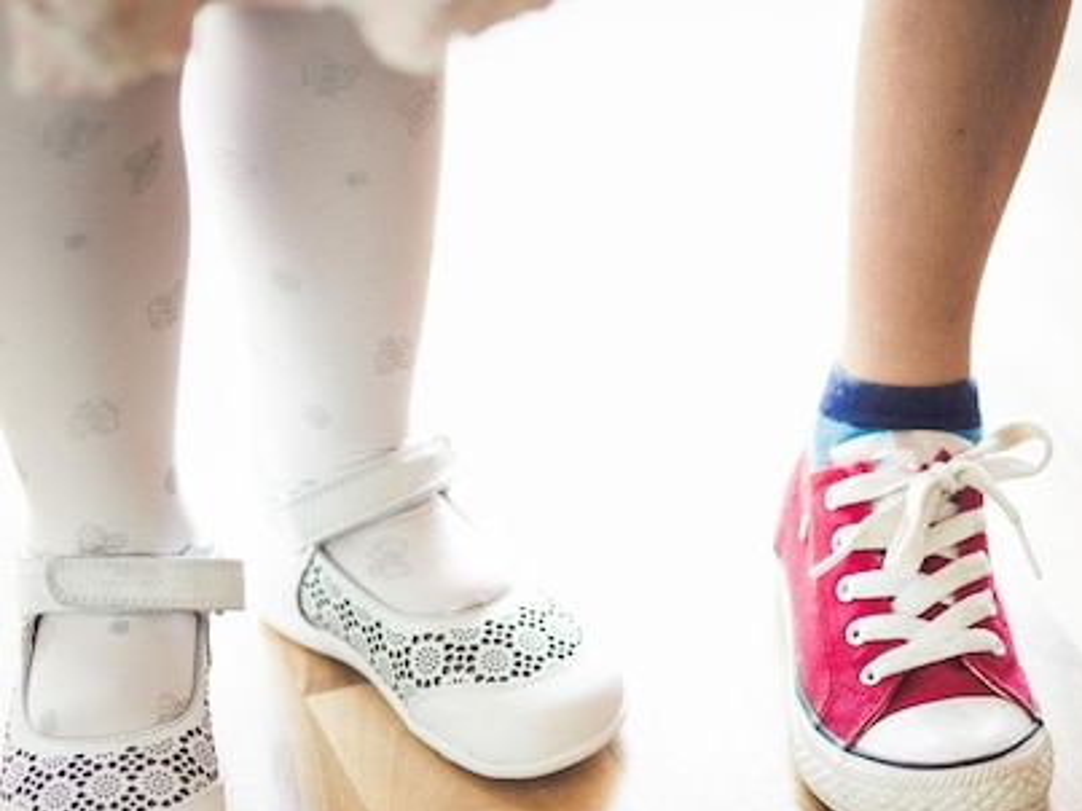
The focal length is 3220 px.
For a 9cm opening, is the white sandal with buckle at (452, 659) narrow enough?
(A) No
(B) Yes
(B) Yes

how far away is the red sneaker at (911, 640) from the camera in this shot
(A) 183.0cm
(B) 96.6cm
(C) 346.7cm
(B) 96.6cm

In this picture, how far from the camera is the blue sock at (890, 412)?
(A) 99.1cm
(B) 140.9cm
(A) 99.1cm

